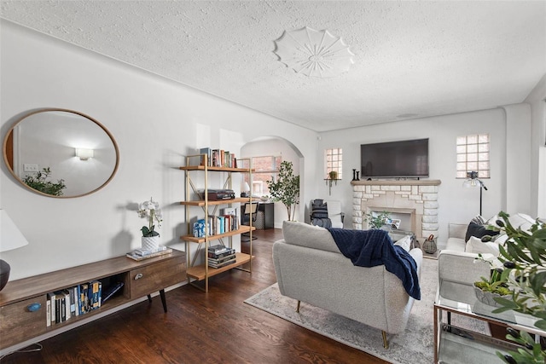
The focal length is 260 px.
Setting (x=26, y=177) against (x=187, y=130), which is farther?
(x=187, y=130)

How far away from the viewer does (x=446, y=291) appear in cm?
194

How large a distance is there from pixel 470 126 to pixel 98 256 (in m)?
5.86

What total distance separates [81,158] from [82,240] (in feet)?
2.52

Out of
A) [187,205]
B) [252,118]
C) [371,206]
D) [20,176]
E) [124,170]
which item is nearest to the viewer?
[20,176]

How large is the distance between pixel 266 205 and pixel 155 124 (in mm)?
4346

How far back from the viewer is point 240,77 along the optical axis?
300 cm

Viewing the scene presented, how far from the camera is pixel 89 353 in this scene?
78.5 inches

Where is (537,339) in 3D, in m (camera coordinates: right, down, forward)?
(1.61, 0.96, 1.56)

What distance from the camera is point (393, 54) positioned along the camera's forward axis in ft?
8.06

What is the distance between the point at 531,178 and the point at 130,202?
5568mm

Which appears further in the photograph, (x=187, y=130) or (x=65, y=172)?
(x=187, y=130)

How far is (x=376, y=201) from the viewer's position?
5441 millimetres

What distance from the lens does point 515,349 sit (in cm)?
165

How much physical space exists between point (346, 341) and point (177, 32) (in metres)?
2.89

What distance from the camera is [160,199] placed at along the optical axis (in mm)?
3035

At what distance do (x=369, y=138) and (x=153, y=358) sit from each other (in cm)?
531

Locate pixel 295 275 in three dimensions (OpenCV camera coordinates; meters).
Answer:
(0.21, 0.88, 2.40)

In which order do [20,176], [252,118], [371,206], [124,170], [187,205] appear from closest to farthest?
[20,176]
[124,170]
[187,205]
[252,118]
[371,206]

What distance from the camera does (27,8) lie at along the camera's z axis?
1.82 m

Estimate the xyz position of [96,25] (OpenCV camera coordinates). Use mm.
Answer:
(-1384, -1233, 2020)

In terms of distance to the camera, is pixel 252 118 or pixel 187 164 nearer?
pixel 187 164

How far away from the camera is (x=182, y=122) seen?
3256 millimetres
